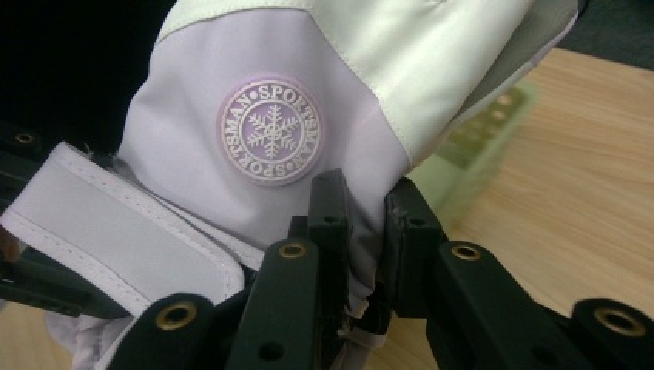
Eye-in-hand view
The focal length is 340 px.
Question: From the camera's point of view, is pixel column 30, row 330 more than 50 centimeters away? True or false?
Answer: false

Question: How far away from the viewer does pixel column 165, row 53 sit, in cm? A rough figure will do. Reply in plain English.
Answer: 10 centimeters, roughly.

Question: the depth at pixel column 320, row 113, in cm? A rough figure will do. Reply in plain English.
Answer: About 10 centimeters.

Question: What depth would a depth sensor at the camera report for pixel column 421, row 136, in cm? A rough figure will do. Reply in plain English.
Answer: The depth is 10 centimeters.

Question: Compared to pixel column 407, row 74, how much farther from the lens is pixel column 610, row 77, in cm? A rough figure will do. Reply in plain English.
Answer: Pixel column 610, row 77 is 23 centimeters farther back.

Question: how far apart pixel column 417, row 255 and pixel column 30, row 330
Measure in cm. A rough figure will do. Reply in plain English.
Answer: Close to 36 centimeters.

